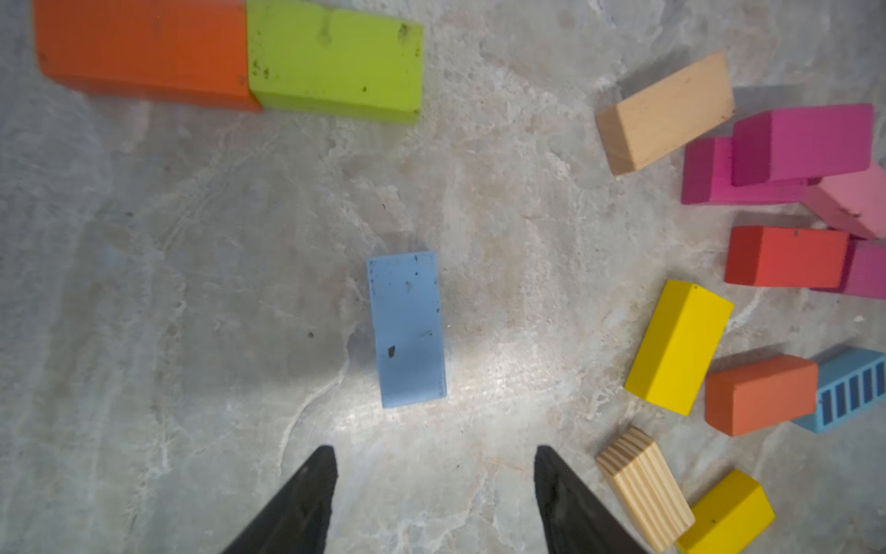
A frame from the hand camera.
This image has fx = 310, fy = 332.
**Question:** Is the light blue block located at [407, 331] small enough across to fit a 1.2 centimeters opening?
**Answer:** no

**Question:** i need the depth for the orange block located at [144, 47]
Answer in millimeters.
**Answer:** Its depth is about 102 millimeters.

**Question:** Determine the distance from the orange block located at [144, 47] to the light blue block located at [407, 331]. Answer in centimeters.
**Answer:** Best guess: 12.7 centimeters.

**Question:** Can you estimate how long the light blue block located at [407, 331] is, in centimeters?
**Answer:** Roughly 5.9 centimeters.

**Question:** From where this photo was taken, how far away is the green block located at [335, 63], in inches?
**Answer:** About 4.4 inches.

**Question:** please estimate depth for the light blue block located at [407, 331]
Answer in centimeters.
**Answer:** About 12.8 centimeters from the camera.

